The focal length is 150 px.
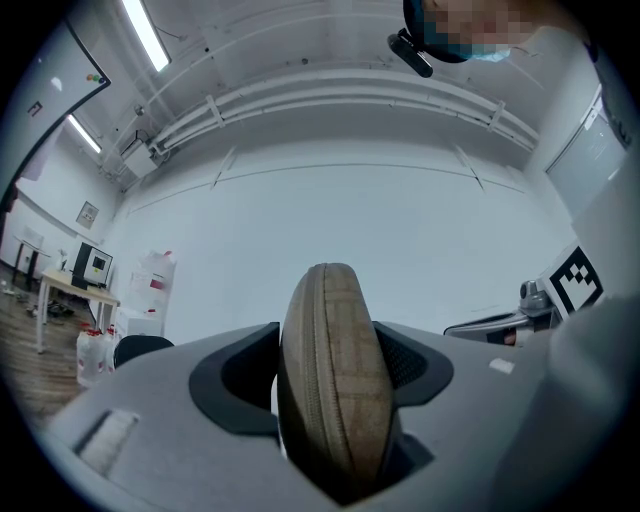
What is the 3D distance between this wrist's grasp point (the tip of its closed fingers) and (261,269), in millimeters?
777

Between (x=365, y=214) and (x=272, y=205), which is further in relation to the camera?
(x=272, y=205)

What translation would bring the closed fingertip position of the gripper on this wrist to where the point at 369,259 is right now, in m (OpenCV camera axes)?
(0.237, -0.026, 0.653)

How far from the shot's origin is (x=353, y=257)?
0.78 m

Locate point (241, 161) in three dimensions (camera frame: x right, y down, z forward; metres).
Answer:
(-0.836, -0.961, 1.308)

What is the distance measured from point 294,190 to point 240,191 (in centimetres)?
47.5

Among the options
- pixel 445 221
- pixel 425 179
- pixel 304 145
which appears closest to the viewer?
pixel 445 221

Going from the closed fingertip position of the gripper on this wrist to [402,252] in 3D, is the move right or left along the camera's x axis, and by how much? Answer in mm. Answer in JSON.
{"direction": "right", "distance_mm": 423}

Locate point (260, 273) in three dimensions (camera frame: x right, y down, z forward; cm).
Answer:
(-34.2, 10.7, 79.5)

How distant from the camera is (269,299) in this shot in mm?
735

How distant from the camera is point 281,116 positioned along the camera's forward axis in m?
1.64

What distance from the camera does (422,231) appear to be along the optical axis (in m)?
0.79

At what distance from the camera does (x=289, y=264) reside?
797 mm

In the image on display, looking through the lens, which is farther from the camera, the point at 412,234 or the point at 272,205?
the point at 272,205

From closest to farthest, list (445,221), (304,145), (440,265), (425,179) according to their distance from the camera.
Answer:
1. (440,265)
2. (445,221)
3. (425,179)
4. (304,145)

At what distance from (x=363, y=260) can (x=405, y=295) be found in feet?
0.90

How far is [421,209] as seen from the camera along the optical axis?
84.4cm

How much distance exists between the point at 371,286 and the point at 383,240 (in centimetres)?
26.7

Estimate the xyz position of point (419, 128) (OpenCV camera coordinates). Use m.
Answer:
(1.148, -1.491, 1.288)

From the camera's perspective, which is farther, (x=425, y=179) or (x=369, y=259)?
(x=425, y=179)

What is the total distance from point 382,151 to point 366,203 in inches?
27.97

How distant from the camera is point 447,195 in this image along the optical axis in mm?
868

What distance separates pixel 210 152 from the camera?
1.50 metres

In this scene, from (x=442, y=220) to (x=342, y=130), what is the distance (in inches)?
52.89

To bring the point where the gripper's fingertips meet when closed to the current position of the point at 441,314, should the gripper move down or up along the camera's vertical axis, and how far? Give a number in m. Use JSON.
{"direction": "down", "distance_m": 0.250}

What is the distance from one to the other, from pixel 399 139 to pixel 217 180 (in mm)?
1846

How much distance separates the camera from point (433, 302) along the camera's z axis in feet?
2.10
